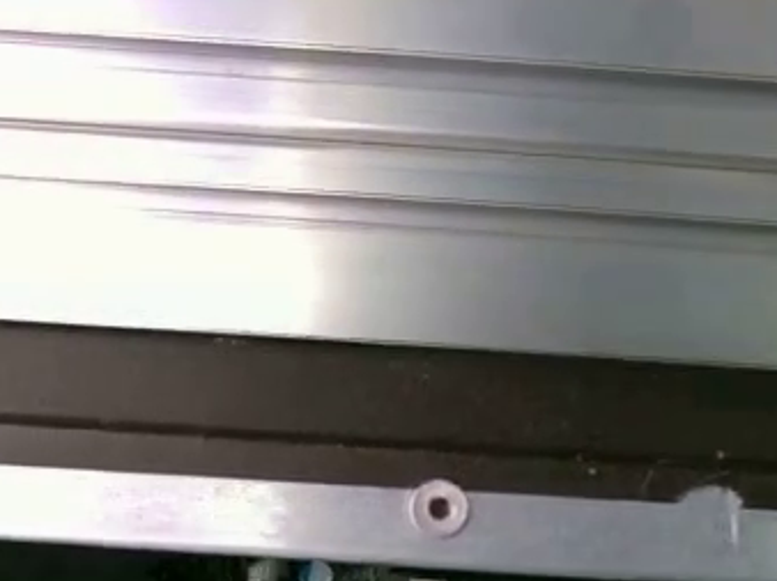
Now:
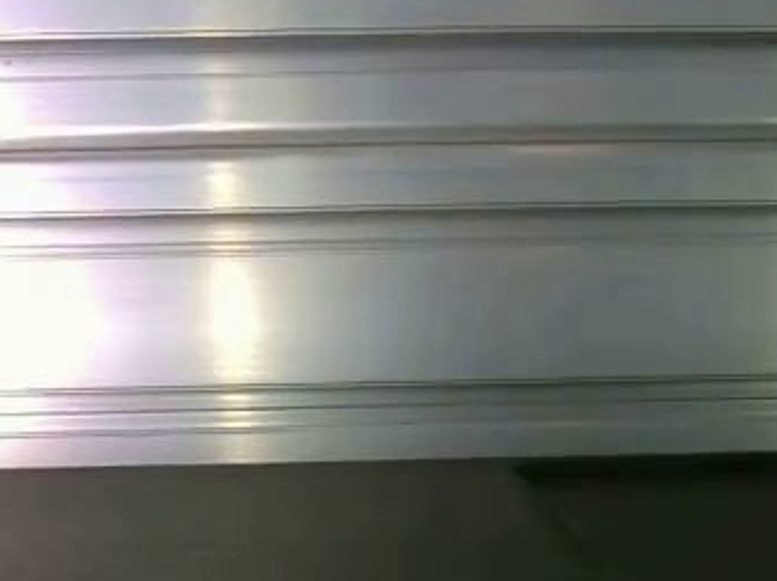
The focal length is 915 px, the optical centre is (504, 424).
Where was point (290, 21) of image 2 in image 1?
[628, 59]
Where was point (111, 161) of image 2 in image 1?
[461, 159]
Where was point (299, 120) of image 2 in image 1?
[627, 139]
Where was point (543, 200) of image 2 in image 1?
out of view
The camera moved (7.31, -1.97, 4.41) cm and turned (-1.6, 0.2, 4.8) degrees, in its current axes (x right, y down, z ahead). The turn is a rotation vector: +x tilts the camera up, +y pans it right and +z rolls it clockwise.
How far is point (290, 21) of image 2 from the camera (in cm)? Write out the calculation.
Same point in image 1: (628, 59)
Lens distortion: small
Without the rotation = (628, 59) rotated by (1.6, -0.2, -4.8) degrees = (594, 20)
Disparity in x = 594 - 290 = 304 px
Pixels from centre = 594 - 504 = 90 px
Depth = (focal length × move right - pixels from centre × move ahead) / disparity = (915 × 7.31 - 90 × 4.41) / 304 = (6688.65 - 396.9) / 304 = 6291.75 / 304 = 20.7 cm
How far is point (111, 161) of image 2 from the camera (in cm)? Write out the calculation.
Same point in image 1: (461, 159)
Lens distortion: small
Without the rotation = (461, 159) rotated by (1.6, -0.2, -4.8) degrees = (434, 136)
Disparity in x = 434 - 111 = 323 px
Pixels from centre = 434 - 504 = -70 px
Depth = (focal length × move right - pixels from centre × move ahead) / disparity = (915 × 7.31 - (-70) × 4.41) / 323 = (6688.65 - (-308.7)) / 323 = 6997.35 / 323 = 21.7 cm
